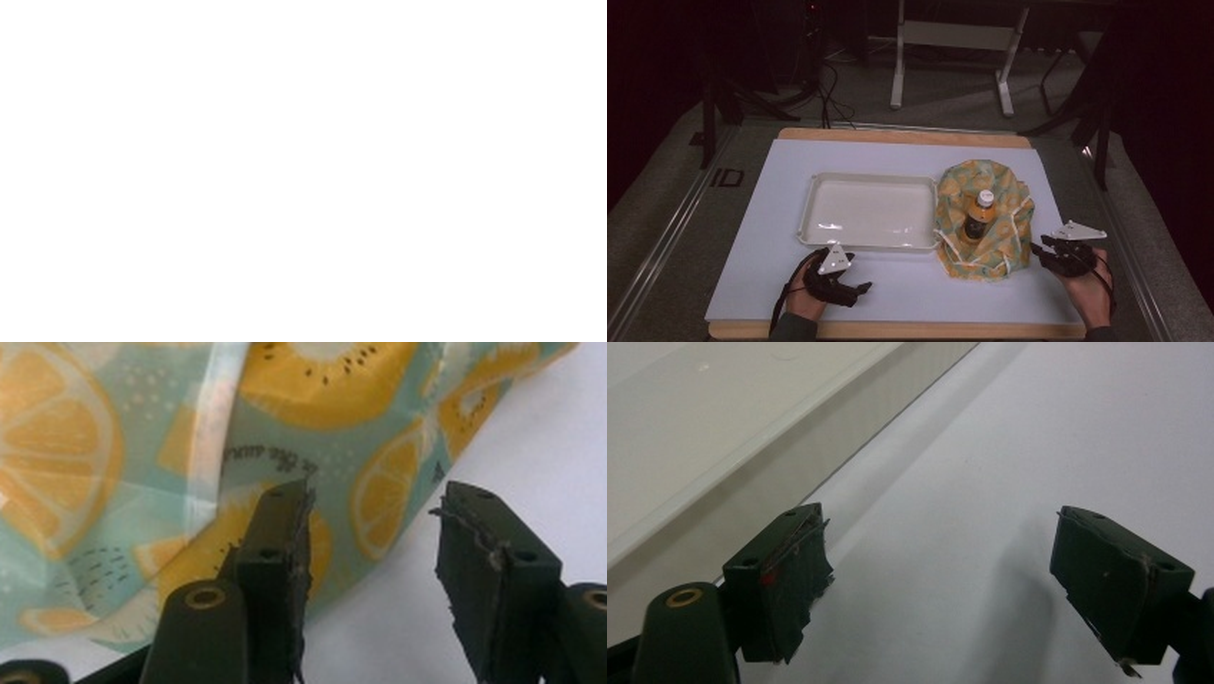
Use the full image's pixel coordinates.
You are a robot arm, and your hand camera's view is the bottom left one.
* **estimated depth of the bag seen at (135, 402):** 0.104 metres
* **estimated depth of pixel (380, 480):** 0.133 metres
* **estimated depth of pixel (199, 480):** 0.112 metres
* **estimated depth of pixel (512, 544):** 0.076 metres
